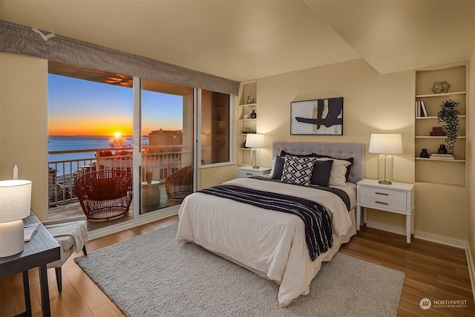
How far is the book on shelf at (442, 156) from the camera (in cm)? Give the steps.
Edges: (429, 156), (454, 157)
Physical size ≈ 30.8 cm
Apparent size = √((454 - 429)² + (157 - 156)²) = 25 px
Focal length ≈ 240 px
Distance from the camera = focal length × physical size / apparent size = 240 × 30.8 / 25 = 295.7 cm
